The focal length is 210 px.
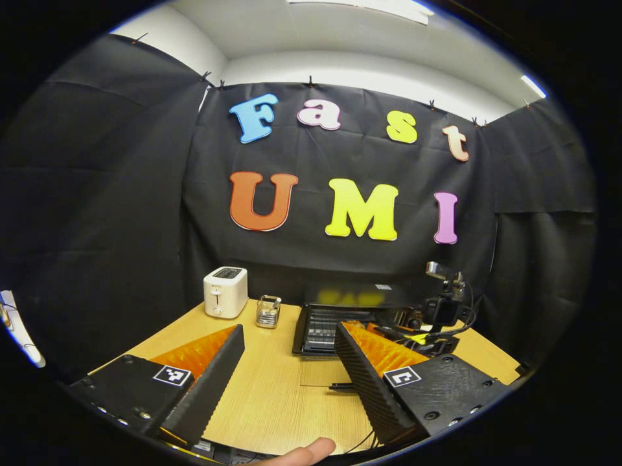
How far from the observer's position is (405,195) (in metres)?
0.910

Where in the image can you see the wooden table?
(264,395)

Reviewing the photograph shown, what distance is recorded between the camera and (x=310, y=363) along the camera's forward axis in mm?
421

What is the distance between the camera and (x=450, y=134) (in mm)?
899

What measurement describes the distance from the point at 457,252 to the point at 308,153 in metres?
0.944

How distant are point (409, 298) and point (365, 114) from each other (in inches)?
39.82

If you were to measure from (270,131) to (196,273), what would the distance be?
864mm

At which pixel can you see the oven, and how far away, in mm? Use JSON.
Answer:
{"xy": [352, 303], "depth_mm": 460}

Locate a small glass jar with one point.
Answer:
[268,311]

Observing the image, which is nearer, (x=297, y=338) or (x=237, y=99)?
(x=297, y=338)

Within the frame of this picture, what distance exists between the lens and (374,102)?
924 mm

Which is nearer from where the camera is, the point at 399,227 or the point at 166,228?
the point at 166,228

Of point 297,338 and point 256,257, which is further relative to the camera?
point 256,257

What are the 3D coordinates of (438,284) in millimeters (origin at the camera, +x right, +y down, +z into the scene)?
(652, 289, 880)

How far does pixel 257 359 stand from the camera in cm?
40.9

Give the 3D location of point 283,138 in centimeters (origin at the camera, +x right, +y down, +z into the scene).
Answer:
(-12.4, -51.9, 89.4)

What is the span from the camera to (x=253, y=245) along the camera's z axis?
85.1cm

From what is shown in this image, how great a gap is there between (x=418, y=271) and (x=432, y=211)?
338mm

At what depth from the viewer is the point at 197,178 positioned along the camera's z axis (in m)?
0.825

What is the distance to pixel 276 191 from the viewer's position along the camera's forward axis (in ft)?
2.898

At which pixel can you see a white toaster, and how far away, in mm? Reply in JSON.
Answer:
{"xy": [225, 291], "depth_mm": 567}
